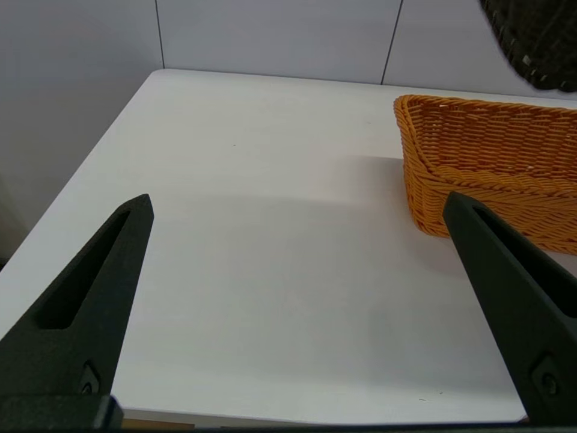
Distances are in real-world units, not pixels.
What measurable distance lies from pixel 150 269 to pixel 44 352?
11.37 inches

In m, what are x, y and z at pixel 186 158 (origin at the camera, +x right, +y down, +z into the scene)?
(-0.127, -0.072, 0.481)

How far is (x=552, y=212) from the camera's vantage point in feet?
1.15

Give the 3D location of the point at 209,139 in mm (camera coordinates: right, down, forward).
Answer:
(-106, -103, 518)

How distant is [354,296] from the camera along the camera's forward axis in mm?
343

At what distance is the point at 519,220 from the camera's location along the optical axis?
364 millimetres

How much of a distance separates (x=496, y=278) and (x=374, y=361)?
0.23 m

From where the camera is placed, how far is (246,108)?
0.60m

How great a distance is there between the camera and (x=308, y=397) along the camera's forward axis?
271 millimetres

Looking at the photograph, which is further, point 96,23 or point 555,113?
point 96,23

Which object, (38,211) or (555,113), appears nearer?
(555,113)

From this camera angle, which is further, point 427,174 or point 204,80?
point 204,80

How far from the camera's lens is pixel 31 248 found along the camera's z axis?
34.1 centimetres

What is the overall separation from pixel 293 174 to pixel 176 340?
9.90 inches

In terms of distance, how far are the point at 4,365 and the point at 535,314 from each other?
0.10 meters

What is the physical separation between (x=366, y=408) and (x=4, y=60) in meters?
0.82

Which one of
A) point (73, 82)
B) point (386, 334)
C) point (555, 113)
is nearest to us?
point (386, 334)

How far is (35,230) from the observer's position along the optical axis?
0.36 m

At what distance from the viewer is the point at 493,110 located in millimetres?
467

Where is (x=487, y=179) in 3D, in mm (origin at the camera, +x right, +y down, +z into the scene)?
(247, -46, 489)

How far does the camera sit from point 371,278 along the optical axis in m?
0.36

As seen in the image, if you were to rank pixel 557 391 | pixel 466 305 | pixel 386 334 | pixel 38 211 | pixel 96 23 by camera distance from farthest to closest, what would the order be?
pixel 38 211
pixel 96 23
pixel 466 305
pixel 386 334
pixel 557 391

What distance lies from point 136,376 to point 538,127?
507 mm
